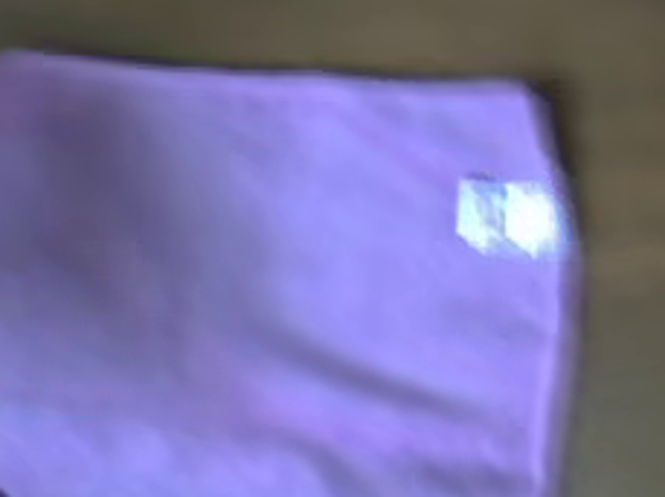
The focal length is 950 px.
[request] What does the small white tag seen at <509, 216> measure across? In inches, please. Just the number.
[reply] 1.1
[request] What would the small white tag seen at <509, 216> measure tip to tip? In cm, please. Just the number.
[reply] 3.9
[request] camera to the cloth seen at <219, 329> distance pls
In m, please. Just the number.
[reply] 0.380
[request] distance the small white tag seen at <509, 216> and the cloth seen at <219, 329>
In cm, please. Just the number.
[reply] 12.4
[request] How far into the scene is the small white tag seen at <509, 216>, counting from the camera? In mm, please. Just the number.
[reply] 352
